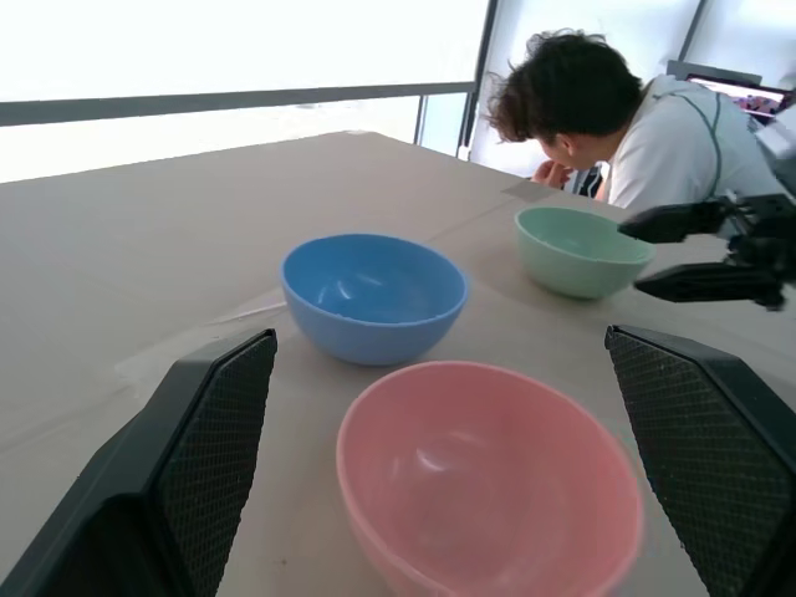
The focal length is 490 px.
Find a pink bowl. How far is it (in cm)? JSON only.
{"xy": [485, 485], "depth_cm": 26.2}
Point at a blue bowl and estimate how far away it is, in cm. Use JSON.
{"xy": [374, 299], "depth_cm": 40.3}
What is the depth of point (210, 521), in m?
0.069
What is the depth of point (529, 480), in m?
0.259
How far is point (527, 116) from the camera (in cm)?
94.7
